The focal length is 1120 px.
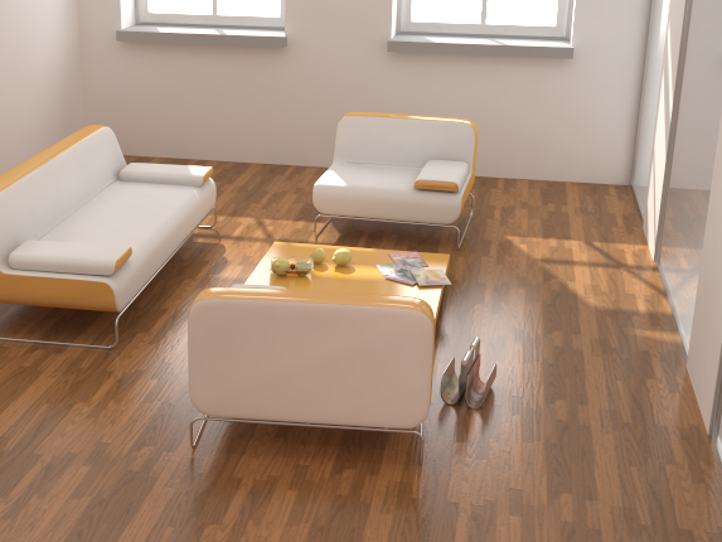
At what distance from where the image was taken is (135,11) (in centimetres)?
888

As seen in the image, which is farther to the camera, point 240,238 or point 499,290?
point 240,238

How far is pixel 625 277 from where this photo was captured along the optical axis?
6.45 meters

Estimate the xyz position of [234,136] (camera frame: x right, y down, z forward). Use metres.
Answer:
(-0.99, -1.06, 8.74)

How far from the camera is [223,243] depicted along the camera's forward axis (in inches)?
268

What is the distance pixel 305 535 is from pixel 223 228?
3.57 m

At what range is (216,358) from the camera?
13.7ft

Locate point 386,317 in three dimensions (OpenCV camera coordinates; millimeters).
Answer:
(90, 167, 4070)

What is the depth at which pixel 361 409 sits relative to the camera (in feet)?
13.8

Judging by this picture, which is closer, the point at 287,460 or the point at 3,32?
the point at 287,460

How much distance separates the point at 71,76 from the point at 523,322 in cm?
452

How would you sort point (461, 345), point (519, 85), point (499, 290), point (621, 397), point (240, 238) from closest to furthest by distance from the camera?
point (621, 397) → point (461, 345) → point (499, 290) → point (240, 238) → point (519, 85)

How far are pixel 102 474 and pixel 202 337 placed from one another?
0.64 m

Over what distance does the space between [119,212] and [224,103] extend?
275 cm

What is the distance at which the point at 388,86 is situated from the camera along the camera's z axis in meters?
8.45

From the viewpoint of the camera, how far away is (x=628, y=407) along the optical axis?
15.9 ft

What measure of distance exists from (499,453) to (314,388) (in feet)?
2.64

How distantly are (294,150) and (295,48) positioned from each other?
0.79 metres

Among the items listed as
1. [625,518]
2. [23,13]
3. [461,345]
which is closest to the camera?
[625,518]

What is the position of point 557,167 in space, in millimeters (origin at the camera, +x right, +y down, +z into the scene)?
(1461, -777, 8465)

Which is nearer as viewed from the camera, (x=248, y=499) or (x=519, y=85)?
(x=248, y=499)

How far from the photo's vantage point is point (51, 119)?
8.24 metres

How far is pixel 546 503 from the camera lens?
13.4ft
